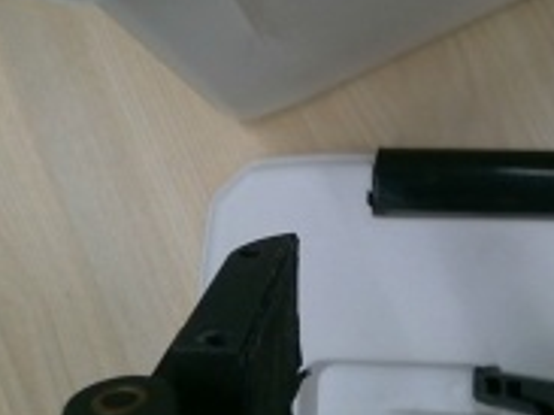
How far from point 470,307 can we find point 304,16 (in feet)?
0.312

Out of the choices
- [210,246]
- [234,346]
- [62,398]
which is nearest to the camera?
[234,346]

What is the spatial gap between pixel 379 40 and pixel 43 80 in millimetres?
130

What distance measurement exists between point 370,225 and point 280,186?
0.102ft

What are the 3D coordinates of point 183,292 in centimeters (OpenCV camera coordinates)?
(-3.2, 3.0, 23.8)

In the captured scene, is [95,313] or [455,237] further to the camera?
[95,313]

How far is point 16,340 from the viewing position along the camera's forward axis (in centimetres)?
24.8

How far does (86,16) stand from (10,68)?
0.035 meters

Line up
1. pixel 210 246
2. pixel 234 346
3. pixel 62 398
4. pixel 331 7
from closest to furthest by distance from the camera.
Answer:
1. pixel 234 346
2. pixel 331 7
3. pixel 210 246
4. pixel 62 398

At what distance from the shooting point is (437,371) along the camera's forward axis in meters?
0.191

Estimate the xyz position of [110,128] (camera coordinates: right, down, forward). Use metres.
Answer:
(-0.060, -0.029, 0.255)

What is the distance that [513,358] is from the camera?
0.606 ft

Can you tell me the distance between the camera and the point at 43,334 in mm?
247

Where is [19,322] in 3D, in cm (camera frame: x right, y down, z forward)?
(-9.1, 4.2, 24.9)

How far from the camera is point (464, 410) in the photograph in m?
0.188

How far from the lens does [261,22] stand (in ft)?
0.564

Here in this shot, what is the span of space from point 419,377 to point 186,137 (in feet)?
0.394

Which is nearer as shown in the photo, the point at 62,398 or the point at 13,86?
the point at 62,398

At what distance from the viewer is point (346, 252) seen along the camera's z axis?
0.200 meters

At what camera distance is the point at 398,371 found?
7.62 inches

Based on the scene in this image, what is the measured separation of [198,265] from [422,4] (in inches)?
4.57

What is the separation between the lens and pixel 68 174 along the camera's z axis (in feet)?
0.837
